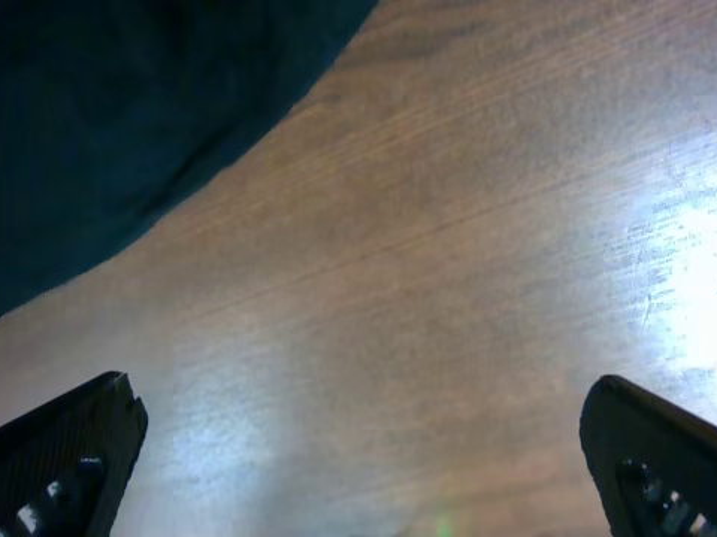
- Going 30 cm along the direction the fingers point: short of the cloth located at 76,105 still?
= no
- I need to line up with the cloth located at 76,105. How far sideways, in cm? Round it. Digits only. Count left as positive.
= 14
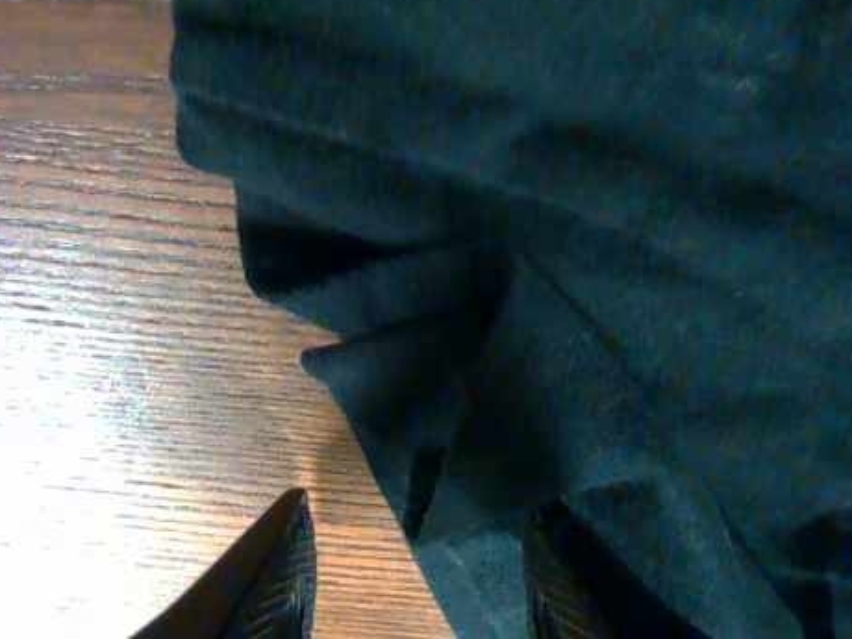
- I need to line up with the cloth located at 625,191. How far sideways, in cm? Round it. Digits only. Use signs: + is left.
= -3
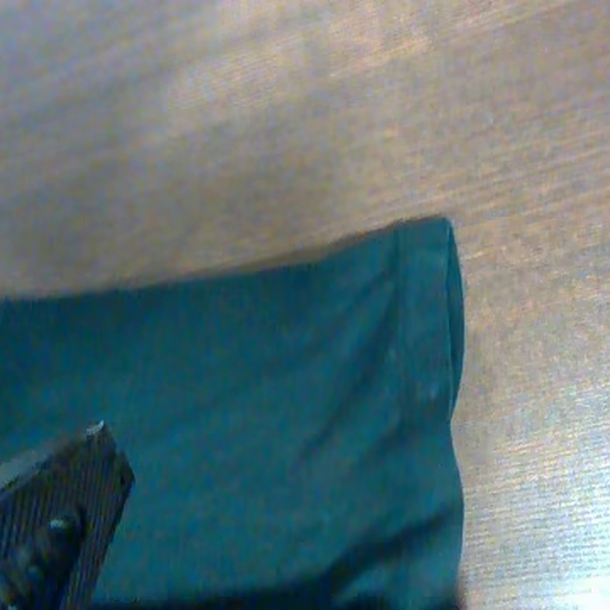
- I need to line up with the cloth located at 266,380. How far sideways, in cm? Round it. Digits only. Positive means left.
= 5
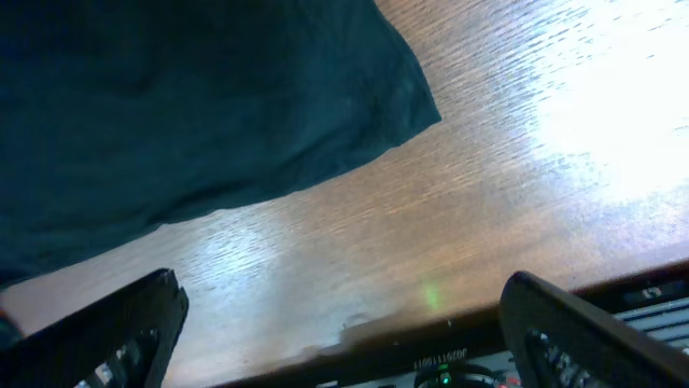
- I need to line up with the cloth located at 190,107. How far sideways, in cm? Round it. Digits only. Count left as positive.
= 8
